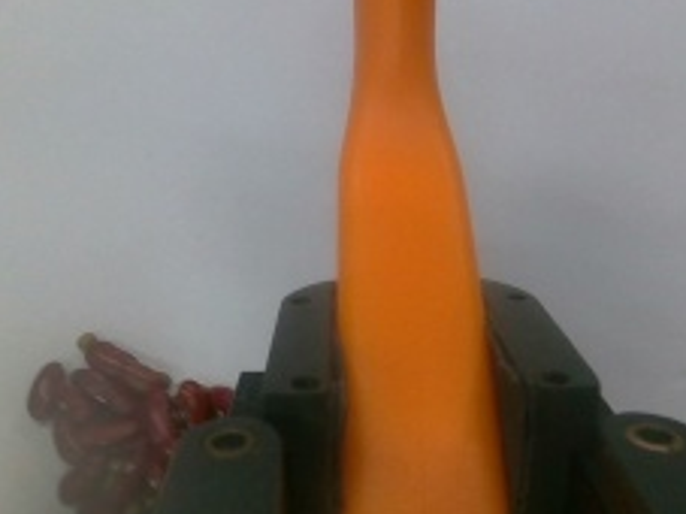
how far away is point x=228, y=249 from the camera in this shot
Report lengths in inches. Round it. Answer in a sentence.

Along the camera's viewing axis, point x=228, y=249 is 8 inches out.

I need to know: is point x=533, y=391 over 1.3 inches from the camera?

yep

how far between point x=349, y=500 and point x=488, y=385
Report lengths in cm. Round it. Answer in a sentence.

The distance from point x=349, y=500 to point x=488, y=385 is 2 centimetres.

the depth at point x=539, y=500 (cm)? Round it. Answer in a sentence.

Point x=539, y=500 appears at a camera distance of 7 centimetres.

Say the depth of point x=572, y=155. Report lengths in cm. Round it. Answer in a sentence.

In this image, the depth of point x=572, y=155 is roughly 20 centimetres.

